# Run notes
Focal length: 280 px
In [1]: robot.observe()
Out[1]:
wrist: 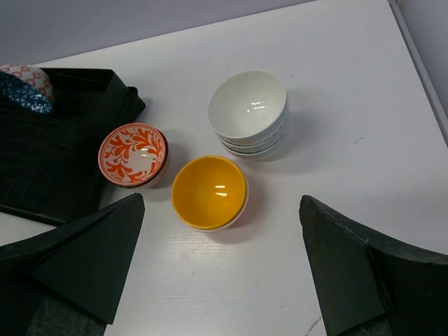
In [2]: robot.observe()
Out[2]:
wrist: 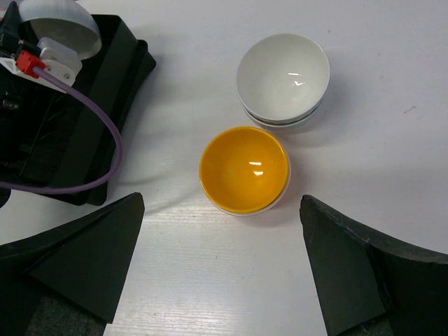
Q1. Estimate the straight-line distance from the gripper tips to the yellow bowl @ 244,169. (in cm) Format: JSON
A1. {"estimate_cm": 23.2}

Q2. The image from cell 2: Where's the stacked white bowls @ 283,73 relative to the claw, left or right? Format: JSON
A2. {"estimate": "right"}

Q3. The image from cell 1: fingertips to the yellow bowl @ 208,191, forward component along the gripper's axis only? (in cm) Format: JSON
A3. {"estimate_cm": 16.8}

